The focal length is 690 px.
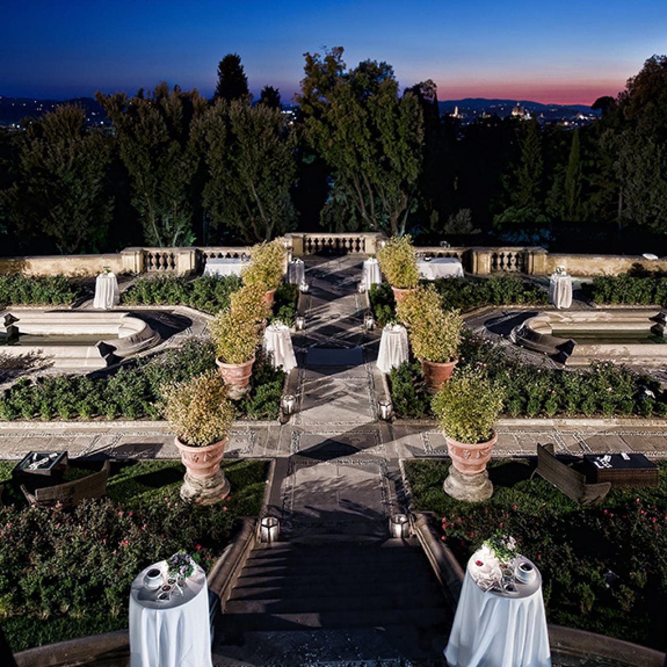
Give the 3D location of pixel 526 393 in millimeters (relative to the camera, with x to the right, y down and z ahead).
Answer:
(4013, 1254, 14469)

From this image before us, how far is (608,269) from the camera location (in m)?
24.0

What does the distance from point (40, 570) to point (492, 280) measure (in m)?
16.1

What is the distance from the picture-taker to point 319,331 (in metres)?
19.2

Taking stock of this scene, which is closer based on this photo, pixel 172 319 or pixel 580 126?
pixel 172 319

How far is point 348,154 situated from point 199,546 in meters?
26.1

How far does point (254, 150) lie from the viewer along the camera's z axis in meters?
30.6

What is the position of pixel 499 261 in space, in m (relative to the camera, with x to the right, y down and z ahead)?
(5.93, -2.55, 24.72)

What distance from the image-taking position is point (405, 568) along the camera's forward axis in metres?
9.30

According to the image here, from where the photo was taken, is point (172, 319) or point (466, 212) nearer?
point (172, 319)

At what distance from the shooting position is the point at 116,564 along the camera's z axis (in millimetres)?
8945

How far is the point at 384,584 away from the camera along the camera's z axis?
351 inches

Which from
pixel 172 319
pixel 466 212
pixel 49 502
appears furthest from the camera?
pixel 466 212

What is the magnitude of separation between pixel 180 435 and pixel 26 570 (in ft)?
9.92

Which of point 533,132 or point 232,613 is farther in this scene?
point 533,132

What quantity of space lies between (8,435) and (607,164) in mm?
37576

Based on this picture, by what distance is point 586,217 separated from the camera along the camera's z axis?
42156mm

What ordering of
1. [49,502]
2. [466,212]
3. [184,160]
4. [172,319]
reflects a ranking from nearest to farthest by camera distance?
[49,502], [172,319], [184,160], [466,212]

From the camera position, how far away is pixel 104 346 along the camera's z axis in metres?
16.9

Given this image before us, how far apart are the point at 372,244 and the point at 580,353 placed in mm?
11813

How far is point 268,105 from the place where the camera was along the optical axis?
40.1m

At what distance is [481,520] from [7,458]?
8489 millimetres

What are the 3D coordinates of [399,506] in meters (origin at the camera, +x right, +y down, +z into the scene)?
(1.06, 2.76, 11.09)
